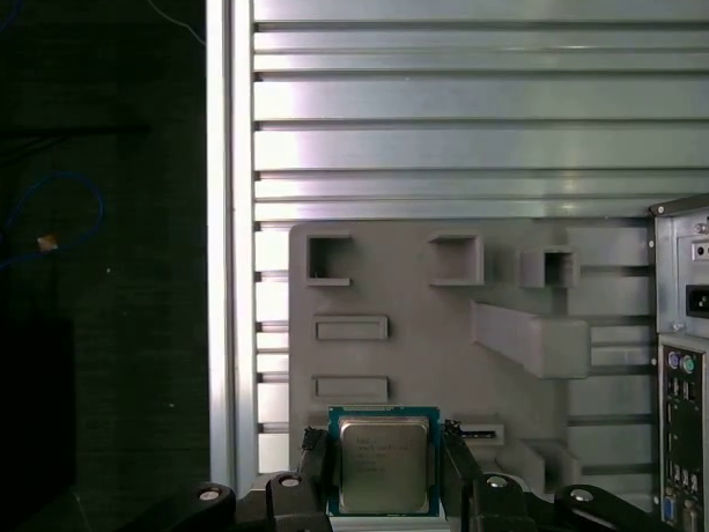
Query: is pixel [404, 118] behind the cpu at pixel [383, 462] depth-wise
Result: Yes.
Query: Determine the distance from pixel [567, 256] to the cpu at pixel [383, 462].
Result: About 239 mm, straight-line.
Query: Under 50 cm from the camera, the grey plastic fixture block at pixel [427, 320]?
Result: Yes.
